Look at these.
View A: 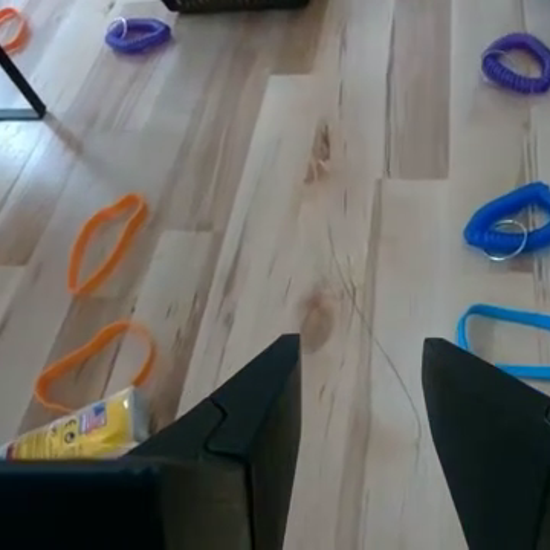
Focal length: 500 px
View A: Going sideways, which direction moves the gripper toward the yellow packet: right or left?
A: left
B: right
A
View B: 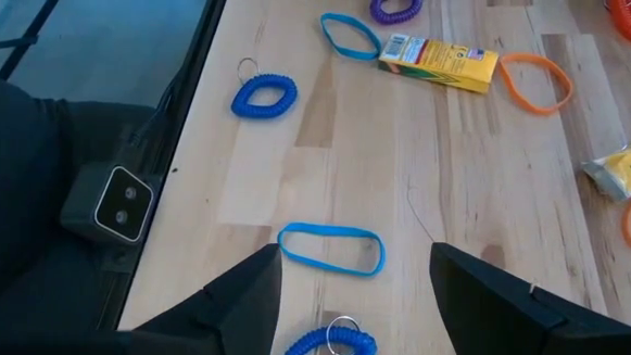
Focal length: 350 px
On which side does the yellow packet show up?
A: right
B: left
A
